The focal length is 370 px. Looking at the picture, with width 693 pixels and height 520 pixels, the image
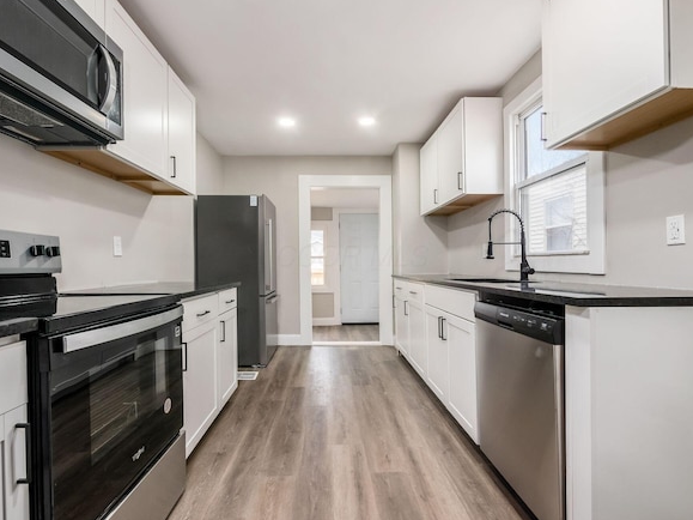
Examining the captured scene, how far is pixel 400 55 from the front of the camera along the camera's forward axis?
97.6 inches

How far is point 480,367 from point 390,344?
2.87 metres

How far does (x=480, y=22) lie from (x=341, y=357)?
3294 mm

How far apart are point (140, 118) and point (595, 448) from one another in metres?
2.42

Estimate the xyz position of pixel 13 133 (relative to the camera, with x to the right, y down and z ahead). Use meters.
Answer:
(-1.33, -0.51, 1.50)

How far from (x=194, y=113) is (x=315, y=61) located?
3.23 feet

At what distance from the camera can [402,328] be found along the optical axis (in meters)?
3.98

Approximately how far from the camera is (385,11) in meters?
2.03

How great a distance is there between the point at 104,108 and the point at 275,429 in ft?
6.40

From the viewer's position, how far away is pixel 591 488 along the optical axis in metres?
1.13

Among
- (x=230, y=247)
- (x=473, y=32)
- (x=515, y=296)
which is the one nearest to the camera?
(x=515, y=296)

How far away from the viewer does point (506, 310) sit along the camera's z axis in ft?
5.17

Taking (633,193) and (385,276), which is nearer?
(633,193)

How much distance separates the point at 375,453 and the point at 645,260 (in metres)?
1.62

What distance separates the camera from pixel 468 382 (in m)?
2.05

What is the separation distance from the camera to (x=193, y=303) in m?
2.00

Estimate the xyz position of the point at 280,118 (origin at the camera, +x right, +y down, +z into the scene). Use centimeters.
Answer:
(-62, -134, 350)

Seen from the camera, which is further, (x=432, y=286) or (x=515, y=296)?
(x=432, y=286)

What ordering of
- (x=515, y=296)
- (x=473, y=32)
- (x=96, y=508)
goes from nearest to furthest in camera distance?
(x=96, y=508), (x=515, y=296), (x=473, y=32)

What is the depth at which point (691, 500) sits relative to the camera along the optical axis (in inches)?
45.2

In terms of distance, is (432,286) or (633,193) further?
(432,286)

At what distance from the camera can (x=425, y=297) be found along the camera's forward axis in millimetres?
2979

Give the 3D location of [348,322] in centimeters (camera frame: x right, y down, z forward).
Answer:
(5, 115, 682)
